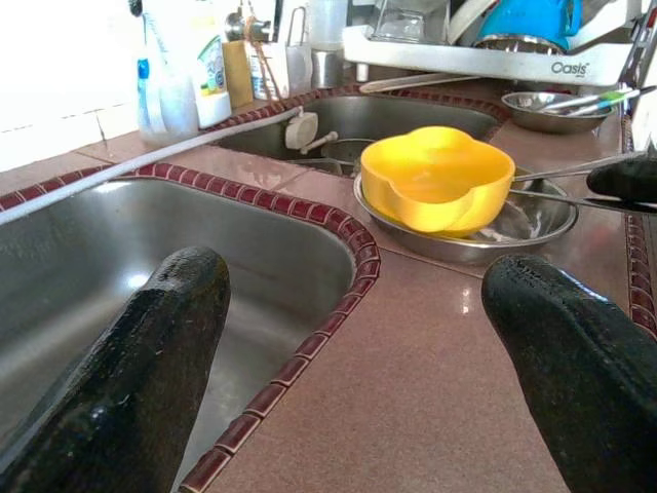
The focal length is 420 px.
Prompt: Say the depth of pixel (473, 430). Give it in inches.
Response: 7.2 inches

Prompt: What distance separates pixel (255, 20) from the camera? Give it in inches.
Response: 24.4 inches

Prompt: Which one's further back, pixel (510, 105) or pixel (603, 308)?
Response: pixel (510, 105)

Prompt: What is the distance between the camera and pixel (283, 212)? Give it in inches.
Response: 14.7 inches

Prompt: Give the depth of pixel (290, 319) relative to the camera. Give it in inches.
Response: 16.8 inches

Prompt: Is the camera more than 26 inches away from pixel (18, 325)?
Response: no

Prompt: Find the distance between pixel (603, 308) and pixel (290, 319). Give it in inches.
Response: 14.6 inches

